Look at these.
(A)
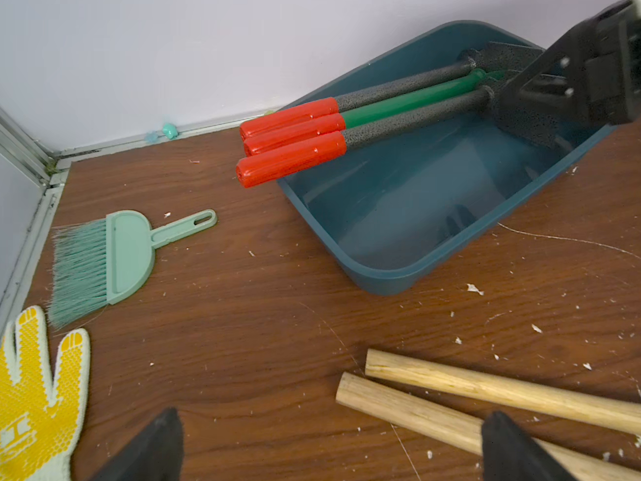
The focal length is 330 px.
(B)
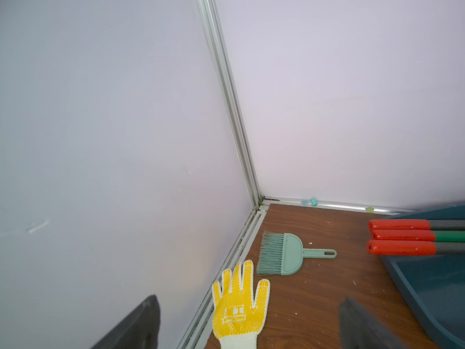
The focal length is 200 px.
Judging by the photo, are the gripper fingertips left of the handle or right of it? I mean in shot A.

right

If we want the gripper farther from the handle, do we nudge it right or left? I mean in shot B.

left

